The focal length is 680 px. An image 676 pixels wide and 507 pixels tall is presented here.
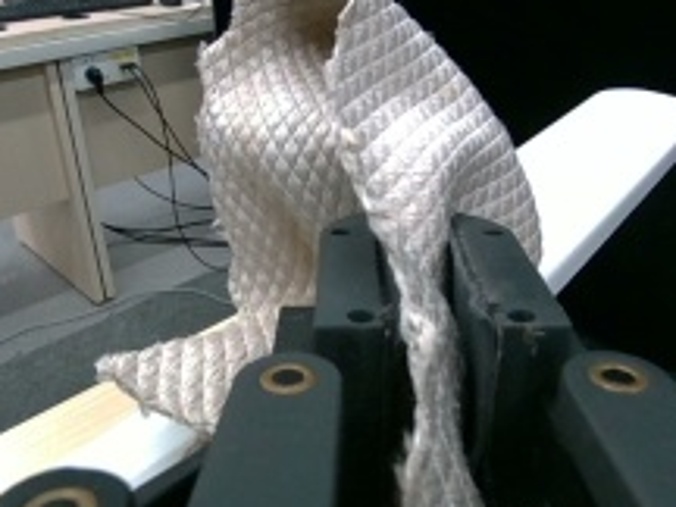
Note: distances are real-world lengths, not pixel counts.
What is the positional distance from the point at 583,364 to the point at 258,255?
0.09 m

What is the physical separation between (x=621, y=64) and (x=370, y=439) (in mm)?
1201

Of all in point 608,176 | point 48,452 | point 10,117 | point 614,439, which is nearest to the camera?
point 614,439

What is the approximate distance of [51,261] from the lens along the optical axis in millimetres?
2031

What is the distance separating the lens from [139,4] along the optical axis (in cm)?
173.8

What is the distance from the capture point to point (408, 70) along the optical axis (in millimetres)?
127

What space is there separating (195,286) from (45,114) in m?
0.62

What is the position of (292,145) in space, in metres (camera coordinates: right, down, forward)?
(-0.008, -0.020, 0.124)

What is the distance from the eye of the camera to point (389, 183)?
0.11 metres

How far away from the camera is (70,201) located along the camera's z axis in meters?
1.73

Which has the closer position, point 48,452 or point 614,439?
point 614,439

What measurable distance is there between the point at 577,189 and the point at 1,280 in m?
2.13

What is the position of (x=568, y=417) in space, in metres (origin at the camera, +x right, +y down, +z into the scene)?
(0.023, 0.016, 0.068)

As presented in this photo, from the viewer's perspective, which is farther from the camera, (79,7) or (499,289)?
(79,7)

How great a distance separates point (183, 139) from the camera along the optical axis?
5.966ft

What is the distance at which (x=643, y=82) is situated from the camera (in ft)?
3.66

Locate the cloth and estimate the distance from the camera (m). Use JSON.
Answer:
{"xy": [352, 142], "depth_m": 0.108}

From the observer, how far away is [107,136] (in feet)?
5.57
